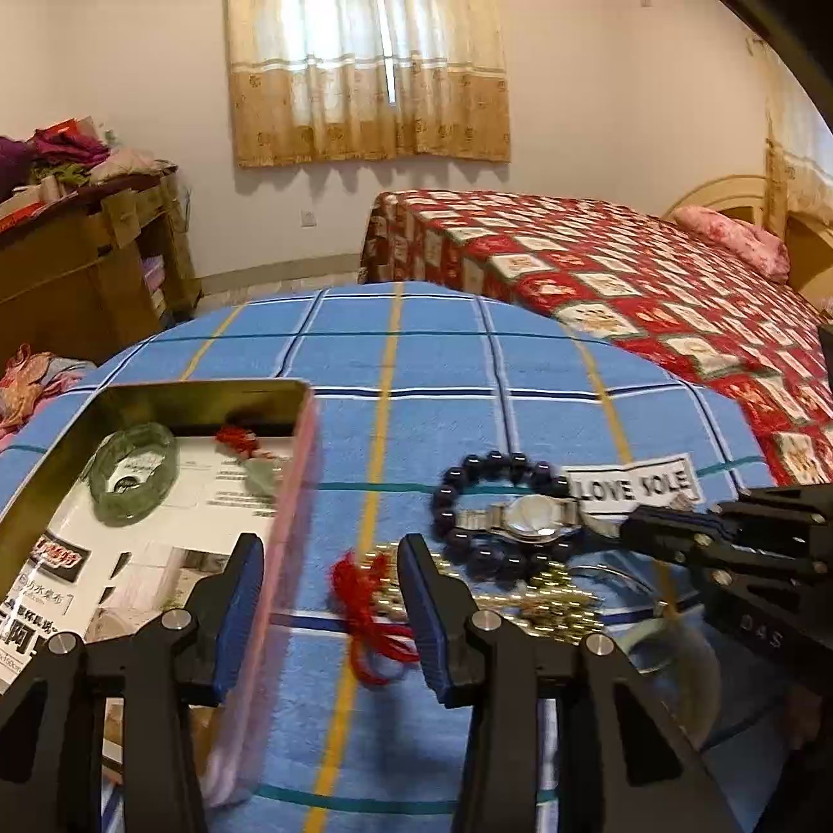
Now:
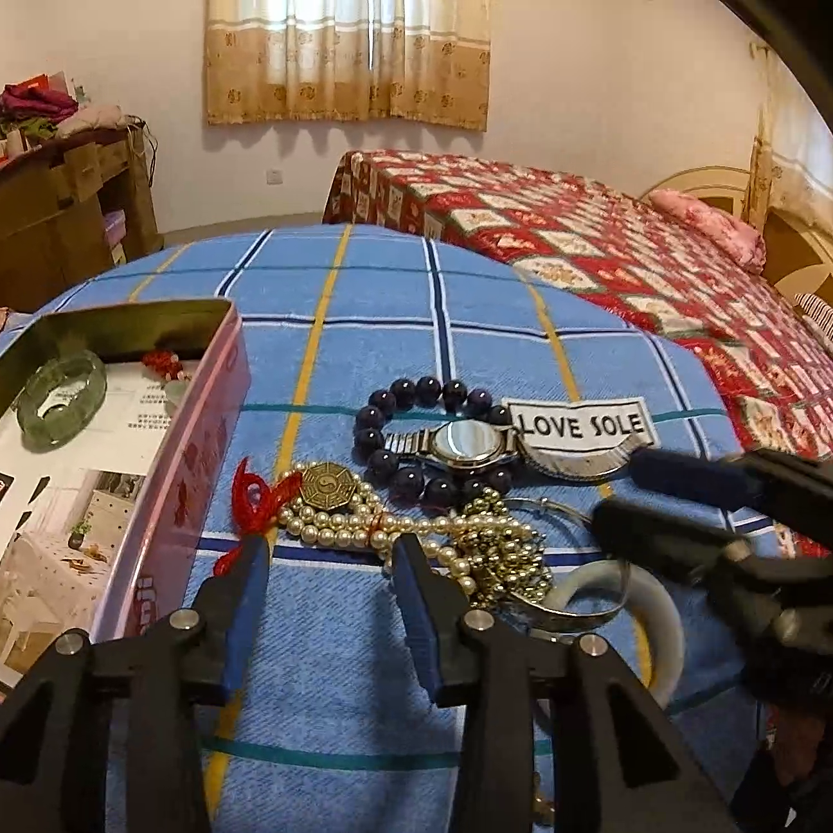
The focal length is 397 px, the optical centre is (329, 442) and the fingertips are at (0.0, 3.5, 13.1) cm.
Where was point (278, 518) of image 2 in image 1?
[368, 597]
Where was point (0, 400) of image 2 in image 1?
[69, 470]
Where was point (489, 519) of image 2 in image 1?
[556, 589]
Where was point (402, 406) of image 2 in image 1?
[471, 481]
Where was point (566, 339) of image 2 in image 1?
[616, 399]
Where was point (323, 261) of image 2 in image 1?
[381, 326]
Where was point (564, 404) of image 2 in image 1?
[617, 467]
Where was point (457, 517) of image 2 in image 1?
[528, 590]
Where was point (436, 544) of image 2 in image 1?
[510, 616]
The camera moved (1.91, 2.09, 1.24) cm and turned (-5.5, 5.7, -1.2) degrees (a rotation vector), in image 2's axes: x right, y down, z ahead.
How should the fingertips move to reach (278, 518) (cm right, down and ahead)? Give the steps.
Match in image 1: (368, 597)
Lens distortion: small
Without the rotation = (368, 597) rotated by (5.5, -5.7, 1.2) degrees = (325, 554)
Parallax in x = 325 - 278 = 47 px
Pixels from centre = 325 - 329 = -4 px
Depth = (focal length * move right - pixels from centre * move ahead) / parallax = (397 * 1.91 - (-4) * 1.24) / 47 = (758.27 - (-4.96)) / 47 = 763.23 / 47 = 16.2 cm
Right of the camera = (x - centre x) * depth / focal length = (278 - 329) * 16.2 / 397 = -2.1 cm
Down from the camera = (y - centre y) * depth / focal length = (518 - 442) * 16.2 / 397 = 3.1 cm
Offset = (right, down, depth) - fingertips = (-2.1, 3.1, 16.2) - (0.0, 3.5, 13.1) = (-2.1, -0.4, 3.1) cm
If I closed now, would that point be between the fingertips? no
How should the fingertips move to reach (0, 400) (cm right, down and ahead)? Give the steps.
Match in image 1: (69, 470)
Lens distortion: too large to triangulate
Depth ≈ 18.1 cm
Right of the camera ≈ -20.2 cm
Down from the camera ≈ -2.6 cm
Offset = (right, down, depth) - fingertips = (-20.2, -2.6, 18.1) - (0.0, 3.5, 13.1) = (-20.2, -6.1, 5.0) cm
If I closed now, would that point be between the fingertips? no
